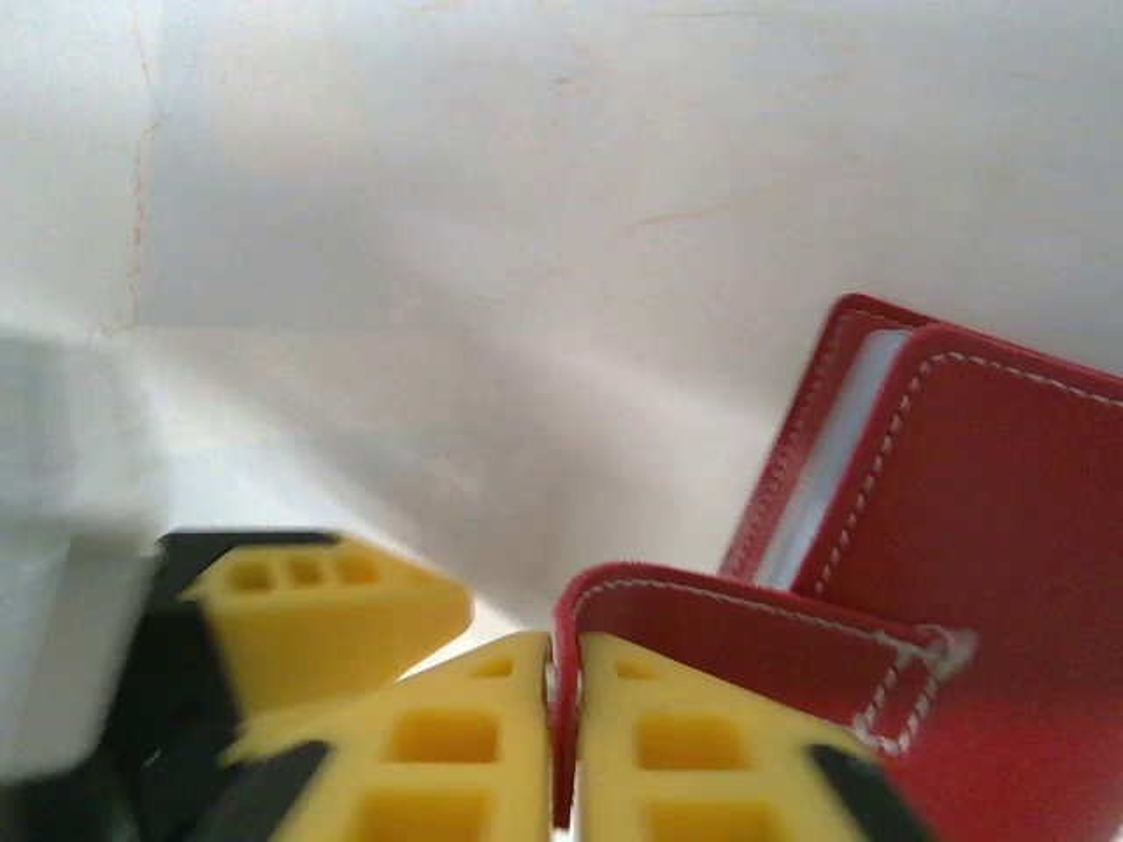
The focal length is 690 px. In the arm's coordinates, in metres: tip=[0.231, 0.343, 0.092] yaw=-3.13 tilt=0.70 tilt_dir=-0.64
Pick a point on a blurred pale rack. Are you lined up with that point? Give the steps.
Blurred pale rack: pixel (55, 546)
Spot straight below the gripper: (634, 626)
Gap right in the picture ≈ -0.038 m
Gap up in the picture ≈ 0.021 m
Picture right, in the arm's axes = (cos(yaw), sin(yaw)) = (cos(-3.13), sin(-3.13)) = (-1.000, -0.012)
Picture up, in the arm's axes = (-sin(yaw), cos(yaw)) = (0.012, -1.000)
Move = gap right × picture right + gap up × picture up = -0.038 × (-1.000, -0.012) + 0.021 × (0.012, -1.000) = (0.038, -0.021) m
Goal = tip + move = (0.231, 0.343) + (0.038, -0.021) = (0.269, 0.322) m
Distance to move = √(0.038² + (-0.021)²) = 0.043 m
Lined up (within 0.02 m)? 0.043 ≥ 0.02, so no
